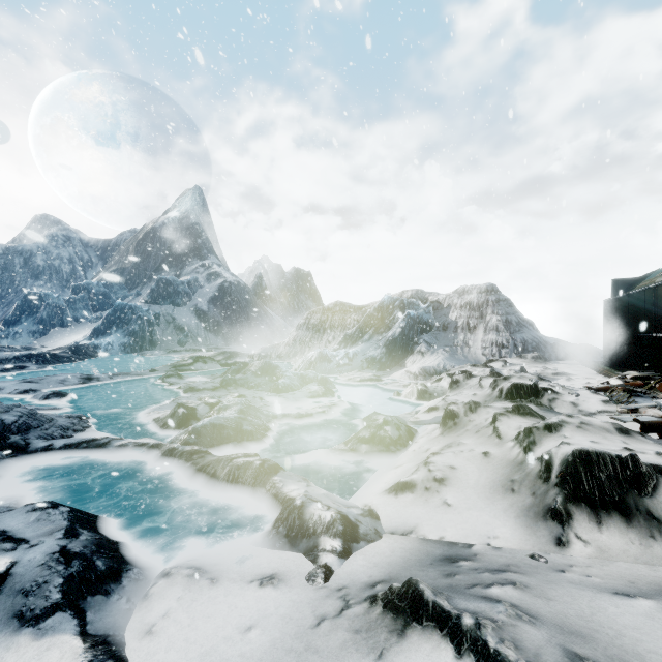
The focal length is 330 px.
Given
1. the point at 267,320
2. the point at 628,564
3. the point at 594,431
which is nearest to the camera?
the point at 628,564

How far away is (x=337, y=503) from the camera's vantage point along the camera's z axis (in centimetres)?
464

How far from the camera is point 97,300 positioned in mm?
50188

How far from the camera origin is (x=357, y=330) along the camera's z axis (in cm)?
2359

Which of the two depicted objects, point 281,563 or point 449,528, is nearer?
point 281,563

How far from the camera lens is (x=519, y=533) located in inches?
136

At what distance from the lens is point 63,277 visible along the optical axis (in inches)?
3120

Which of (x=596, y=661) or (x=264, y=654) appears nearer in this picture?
(x=596, y=661)

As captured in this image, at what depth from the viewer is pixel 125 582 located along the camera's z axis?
3.21 metres

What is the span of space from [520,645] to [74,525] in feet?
14.8

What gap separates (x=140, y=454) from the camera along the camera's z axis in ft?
22.1

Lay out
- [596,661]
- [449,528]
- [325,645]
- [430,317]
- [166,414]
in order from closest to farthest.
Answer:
[596,661] < [325,645] < [449,528] < [166,414] < [430,317]

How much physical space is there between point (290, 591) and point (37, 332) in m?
52.0

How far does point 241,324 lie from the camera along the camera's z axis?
47.8m

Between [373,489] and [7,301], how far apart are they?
9687 cm

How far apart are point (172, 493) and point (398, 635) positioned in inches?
183

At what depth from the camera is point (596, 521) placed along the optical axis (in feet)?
10.7

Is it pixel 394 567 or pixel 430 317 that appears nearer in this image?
pixel 394 567

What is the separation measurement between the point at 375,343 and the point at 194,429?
15.7 m

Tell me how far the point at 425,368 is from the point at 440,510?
13.3m

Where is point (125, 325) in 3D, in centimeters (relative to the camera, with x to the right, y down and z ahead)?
(-2400, -66, 3869)

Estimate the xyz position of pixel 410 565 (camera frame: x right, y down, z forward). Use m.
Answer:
(0.75, 2.21, 3.12)

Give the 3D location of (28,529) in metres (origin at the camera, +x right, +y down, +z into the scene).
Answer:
(-3.35, 2.20, 3.67)
